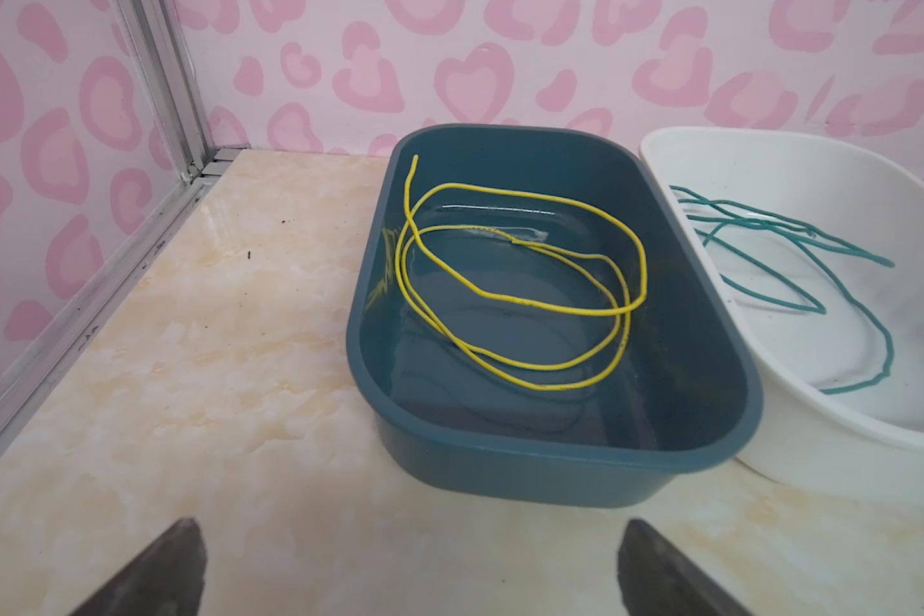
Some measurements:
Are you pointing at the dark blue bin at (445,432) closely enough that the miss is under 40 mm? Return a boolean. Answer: True
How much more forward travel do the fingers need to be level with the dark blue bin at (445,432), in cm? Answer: 5.3 cm from the fingertips.
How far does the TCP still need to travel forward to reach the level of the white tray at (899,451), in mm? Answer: Something like 52 mm.
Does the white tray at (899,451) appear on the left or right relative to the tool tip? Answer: Easy: right.
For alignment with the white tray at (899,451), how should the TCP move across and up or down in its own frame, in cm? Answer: It's 17.9 cm to the right and 2.8 cm down in the gripper's frame.
